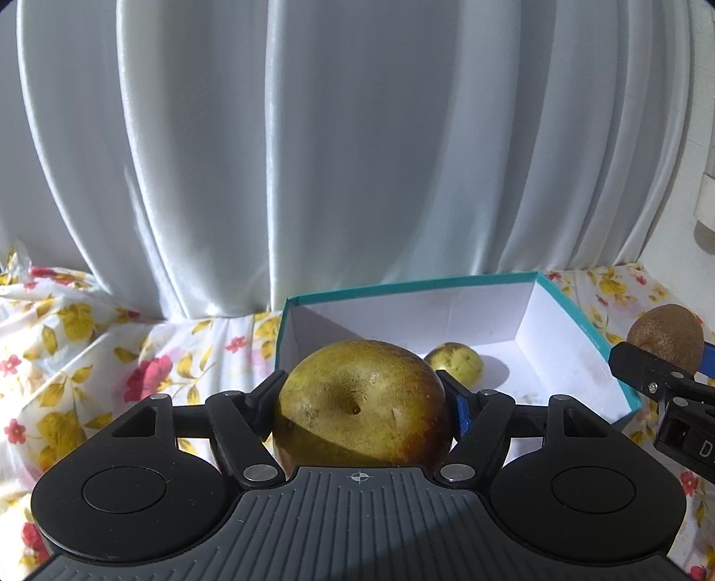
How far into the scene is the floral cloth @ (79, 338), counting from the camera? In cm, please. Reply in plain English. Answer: Its depth is about 32 cm.
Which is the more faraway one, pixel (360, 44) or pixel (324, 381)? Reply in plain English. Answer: Pixel (360, 44).
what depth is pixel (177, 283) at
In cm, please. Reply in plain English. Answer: Roughly 40 cm from the viewpoint.
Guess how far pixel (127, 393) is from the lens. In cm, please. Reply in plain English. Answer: Maybe 34 cm.
